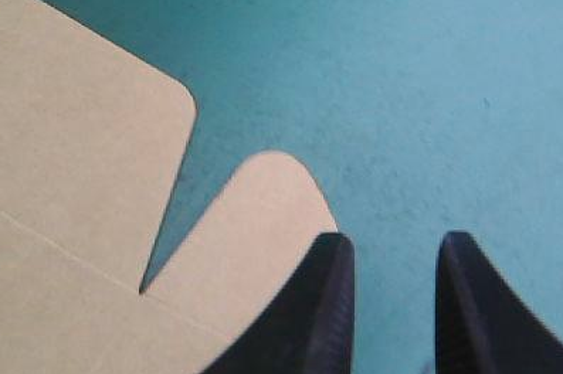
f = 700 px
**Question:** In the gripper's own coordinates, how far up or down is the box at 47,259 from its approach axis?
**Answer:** Down: 0.119 m

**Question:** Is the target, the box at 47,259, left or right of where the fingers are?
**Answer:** Left

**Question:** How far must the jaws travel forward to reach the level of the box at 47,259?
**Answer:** Roughly 0.186 m

